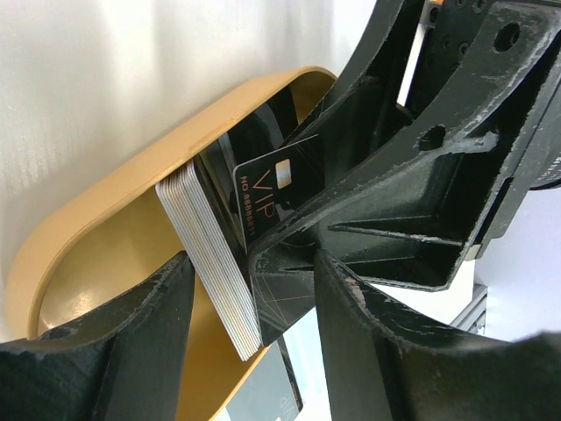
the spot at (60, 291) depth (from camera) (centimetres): 14.4
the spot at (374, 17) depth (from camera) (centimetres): 16.5
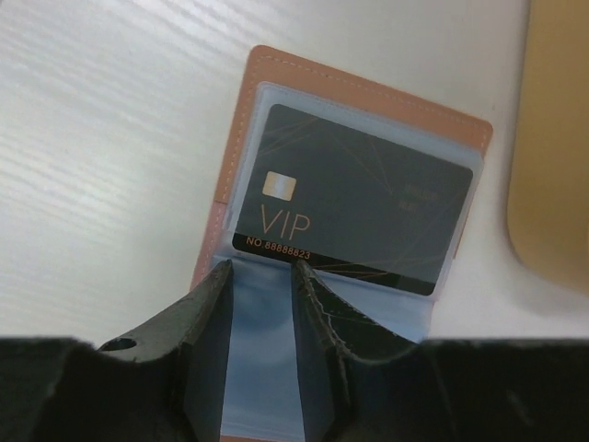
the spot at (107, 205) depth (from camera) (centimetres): 13.8
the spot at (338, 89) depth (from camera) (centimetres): 15.1
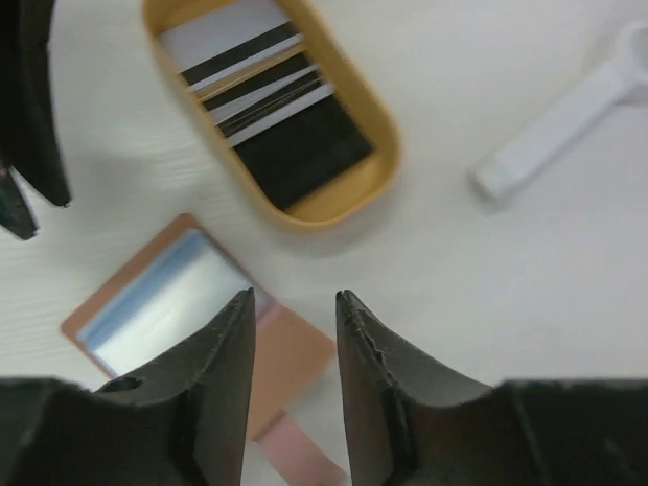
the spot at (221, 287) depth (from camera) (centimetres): 28.9
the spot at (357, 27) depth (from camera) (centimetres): 34.3
